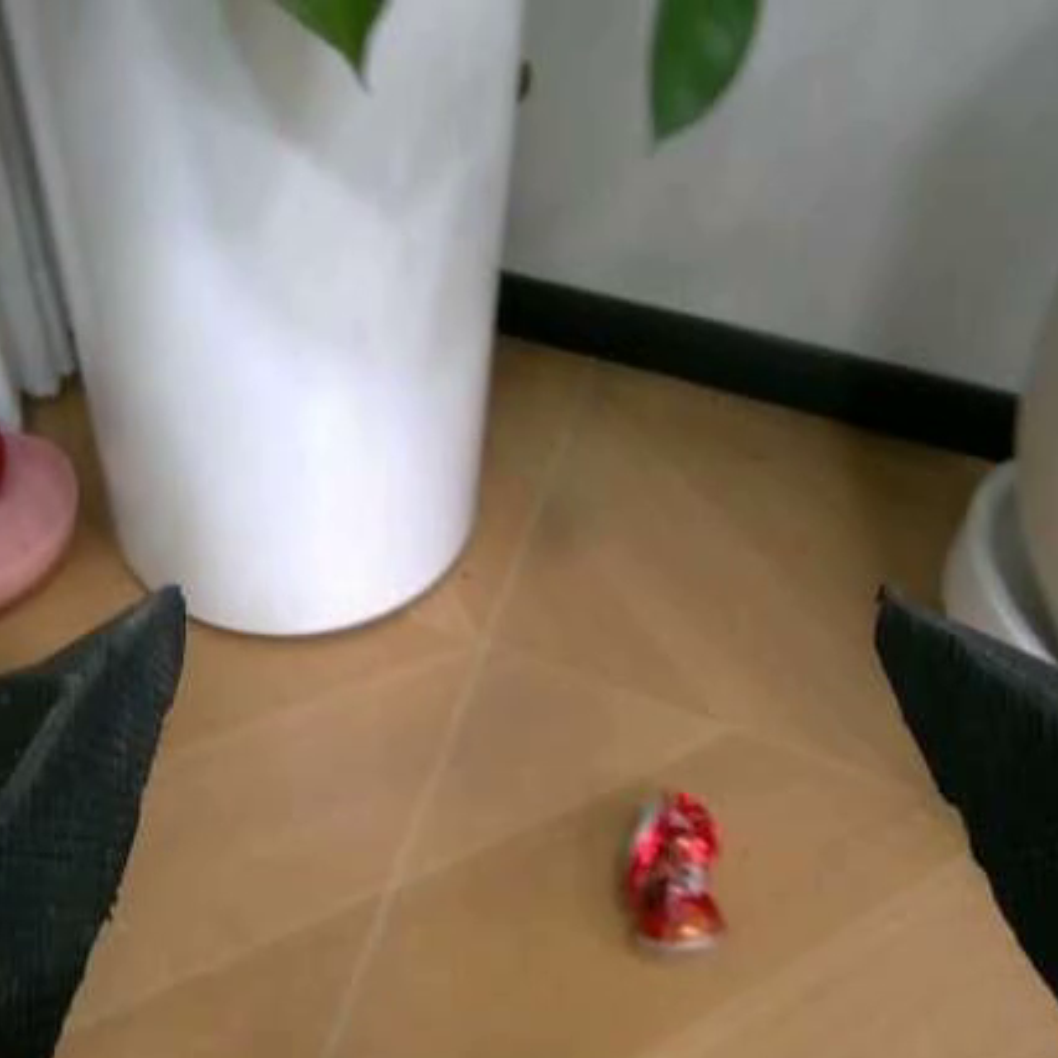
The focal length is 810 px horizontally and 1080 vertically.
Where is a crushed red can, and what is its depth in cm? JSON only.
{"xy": [675, 848], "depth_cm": 50.0}
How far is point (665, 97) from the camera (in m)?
0.41
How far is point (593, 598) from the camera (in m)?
0.72
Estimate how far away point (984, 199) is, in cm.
80.5
